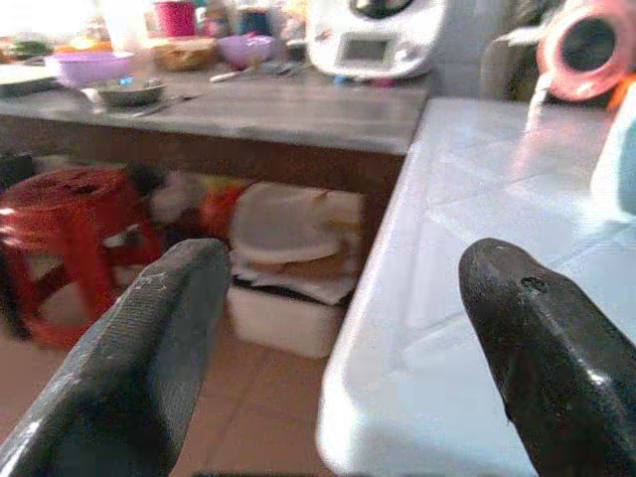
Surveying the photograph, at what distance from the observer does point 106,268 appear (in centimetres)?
98.0

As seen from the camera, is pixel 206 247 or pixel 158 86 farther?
pixel 158 86

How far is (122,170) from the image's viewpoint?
1063mm

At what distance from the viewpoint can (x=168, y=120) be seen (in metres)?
0.600

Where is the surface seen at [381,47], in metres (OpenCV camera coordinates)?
(0.125, -0.400, 0.844)

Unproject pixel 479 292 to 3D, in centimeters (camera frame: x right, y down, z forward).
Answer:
(3.6, 1.3, 9.3)

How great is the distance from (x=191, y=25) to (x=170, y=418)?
1256 mm

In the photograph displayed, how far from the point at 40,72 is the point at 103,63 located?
0.787ft

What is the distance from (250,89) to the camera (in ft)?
2.613

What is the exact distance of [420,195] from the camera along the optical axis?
35.5 centimetres

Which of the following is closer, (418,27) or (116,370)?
(116,370)

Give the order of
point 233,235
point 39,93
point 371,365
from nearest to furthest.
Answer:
point 371,365
point 39,93
point 233,235

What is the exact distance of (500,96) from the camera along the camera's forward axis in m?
0.925

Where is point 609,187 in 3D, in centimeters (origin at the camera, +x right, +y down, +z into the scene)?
(23.1, -4.0, 32.1)

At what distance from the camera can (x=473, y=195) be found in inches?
14.06

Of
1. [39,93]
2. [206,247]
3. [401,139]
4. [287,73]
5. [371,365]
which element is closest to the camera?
[206,247]

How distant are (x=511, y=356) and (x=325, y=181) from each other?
532mm

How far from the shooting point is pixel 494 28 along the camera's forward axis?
0.994 m

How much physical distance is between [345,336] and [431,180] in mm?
235

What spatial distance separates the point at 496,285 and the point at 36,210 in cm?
106.1

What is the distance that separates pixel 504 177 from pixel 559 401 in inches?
14.80

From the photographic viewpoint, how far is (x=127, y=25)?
0.879 meters

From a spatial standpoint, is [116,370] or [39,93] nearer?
[116,370]
